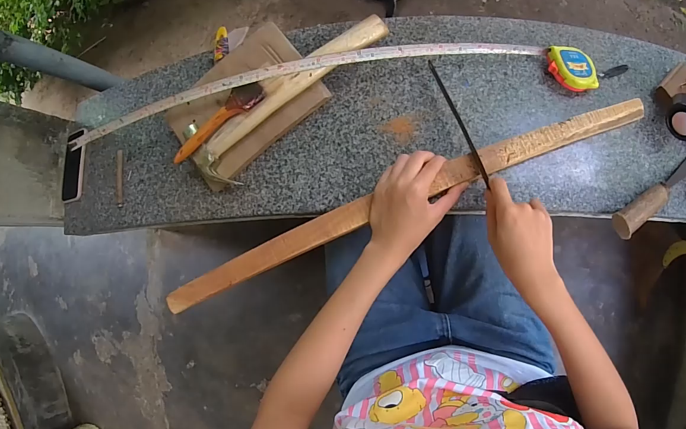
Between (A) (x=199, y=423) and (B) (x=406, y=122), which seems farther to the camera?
(A) (x=199, y=423)

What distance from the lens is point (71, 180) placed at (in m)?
0.619

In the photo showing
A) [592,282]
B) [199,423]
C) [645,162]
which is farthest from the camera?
[199,423]

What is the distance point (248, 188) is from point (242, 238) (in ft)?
2.131

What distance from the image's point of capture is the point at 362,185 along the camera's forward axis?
1.572 feet

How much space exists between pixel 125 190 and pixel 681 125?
3.168 feet

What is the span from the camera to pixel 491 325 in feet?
1.506

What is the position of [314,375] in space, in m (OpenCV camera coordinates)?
(-0.035, 0.177, 0.375)

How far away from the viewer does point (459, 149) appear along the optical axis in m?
0.452

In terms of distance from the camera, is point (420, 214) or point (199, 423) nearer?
point (420, 214)

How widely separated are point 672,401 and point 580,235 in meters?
0.736

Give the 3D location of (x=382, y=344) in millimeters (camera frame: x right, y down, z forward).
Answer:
(54, 184, 491)

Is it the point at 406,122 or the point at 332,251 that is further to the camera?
the point at 332,251

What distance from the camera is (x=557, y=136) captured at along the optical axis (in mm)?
400

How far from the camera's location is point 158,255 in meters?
1.249

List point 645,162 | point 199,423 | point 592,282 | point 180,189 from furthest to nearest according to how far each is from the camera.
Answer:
point 199,423 > point 592,282 > point 180,189 > point 645,162

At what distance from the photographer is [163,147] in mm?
566

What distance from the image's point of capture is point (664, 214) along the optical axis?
0.372m

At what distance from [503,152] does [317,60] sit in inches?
10.44

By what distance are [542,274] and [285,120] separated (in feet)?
1.251

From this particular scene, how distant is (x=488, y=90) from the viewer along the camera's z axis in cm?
45.2

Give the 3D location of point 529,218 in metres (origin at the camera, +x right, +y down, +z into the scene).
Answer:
(0.195, 0.000, 0.348)

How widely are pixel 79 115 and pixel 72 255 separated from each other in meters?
1.119
